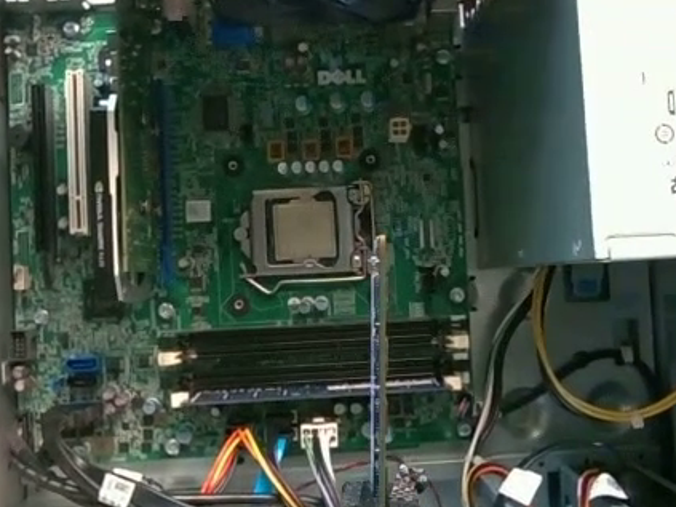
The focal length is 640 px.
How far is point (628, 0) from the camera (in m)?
0.209
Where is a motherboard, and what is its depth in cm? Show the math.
Position in the image: (211, 170)
Edges: (13, 222), (462, 222)
Apparent size = 462 - 13 = 449 px
Actual size: about 24.1 cm
Distance = focal length * actual size / apparent size = 640 * 24.1 / 449 = 34.4 cm
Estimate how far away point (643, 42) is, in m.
0.209
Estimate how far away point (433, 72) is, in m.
0.350
